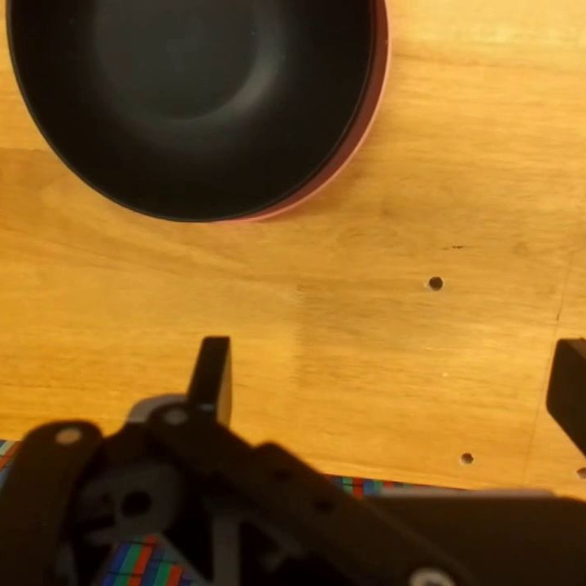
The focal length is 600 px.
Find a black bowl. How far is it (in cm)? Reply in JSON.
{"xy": [186, 98], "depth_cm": 35.4}
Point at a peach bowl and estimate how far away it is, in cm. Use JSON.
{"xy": [379, 73], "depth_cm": 30.4}
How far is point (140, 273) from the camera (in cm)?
40.5
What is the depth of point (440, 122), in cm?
35.5
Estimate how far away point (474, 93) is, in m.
0.35
